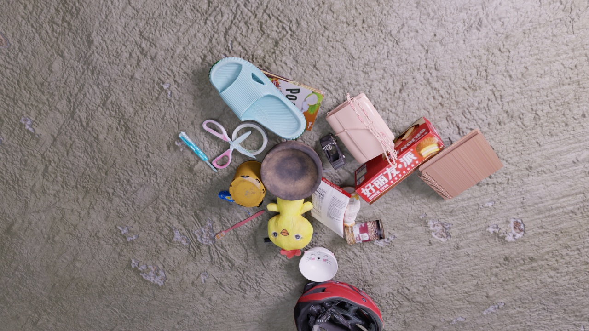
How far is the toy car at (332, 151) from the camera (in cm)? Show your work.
Endpoints: (325, 135), (340, 167)
True size ~ 9.2 cm
Size in the image = sqrt((340 - 325)**2 + (167 - 135)**2) = 35 px
Focal length ~ 420 px
Distance from the camera = focal length * true size / size in the image = 420 * 9.2 / 35 = 110.4 cm
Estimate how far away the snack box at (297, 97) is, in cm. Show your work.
Endpoints: (263, 70), (309, 130)
True size ~ 19.2 cm
Size in the image = sqrt((309 - 263)**2 + (130 - 70)**2) = 76 px
Distance from the camera = focal length * true size / size in the image = 420 * 19.2 / 76 = 106.1 cm
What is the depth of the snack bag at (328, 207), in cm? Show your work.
Endpoints: (322, 177), (341, 237)
True size ~ 17.2 cm
Size in the image = sqrt((341 - 322)**2 + (237 - 177)**2) = 63 px
Distance from the camera = focal length * true size / size in the image = 420 * 17.2 / 63 = 114.7 cm
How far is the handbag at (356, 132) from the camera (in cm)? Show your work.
Endpoints: (346, 93), (394, 160)
True size ~ 19.5 cm
Size in the image = sqrt((394 - 346)**2 + (160 - 93)**2) = 82 px
Distance from the camera = focal length * true size / size in the image = 420 * 19.5 / 82 = 99.9 cm
